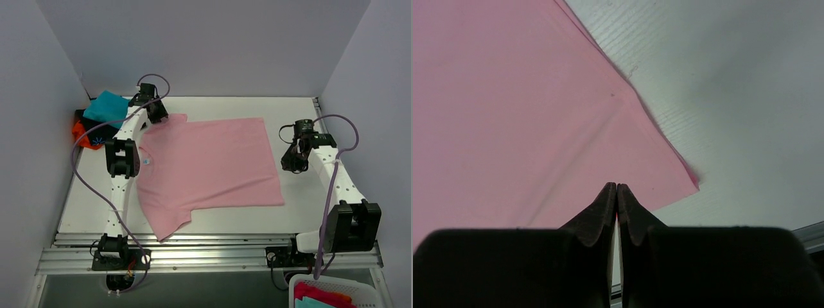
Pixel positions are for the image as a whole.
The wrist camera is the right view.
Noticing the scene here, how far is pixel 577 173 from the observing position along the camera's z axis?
30.0 centimetres

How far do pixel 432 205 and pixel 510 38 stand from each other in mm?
289

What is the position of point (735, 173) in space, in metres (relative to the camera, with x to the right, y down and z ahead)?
(0.125, 0.021, 0.264)

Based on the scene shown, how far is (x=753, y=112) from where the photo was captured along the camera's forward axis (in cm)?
23.2

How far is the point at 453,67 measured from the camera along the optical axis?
262 mm

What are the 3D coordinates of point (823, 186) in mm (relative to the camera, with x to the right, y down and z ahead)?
(210, 33, 254)

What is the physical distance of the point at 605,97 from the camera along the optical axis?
0.817 feet

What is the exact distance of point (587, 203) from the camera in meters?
0.319

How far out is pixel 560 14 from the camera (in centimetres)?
22.1

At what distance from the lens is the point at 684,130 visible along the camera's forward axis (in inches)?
9.93

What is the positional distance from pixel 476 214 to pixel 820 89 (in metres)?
0.432

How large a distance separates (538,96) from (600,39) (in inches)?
3.42

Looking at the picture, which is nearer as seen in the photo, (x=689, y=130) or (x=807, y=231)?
(x=689, y=130)

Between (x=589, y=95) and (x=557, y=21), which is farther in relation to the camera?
(x=589, y=95)

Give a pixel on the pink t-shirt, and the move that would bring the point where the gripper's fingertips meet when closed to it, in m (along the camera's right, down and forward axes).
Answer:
(496, 109), offset (-0.129, -0.067, 0.127)

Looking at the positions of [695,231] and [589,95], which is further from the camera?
[589,95]

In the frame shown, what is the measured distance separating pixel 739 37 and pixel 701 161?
12.1 cm

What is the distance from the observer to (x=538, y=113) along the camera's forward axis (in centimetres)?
27.0
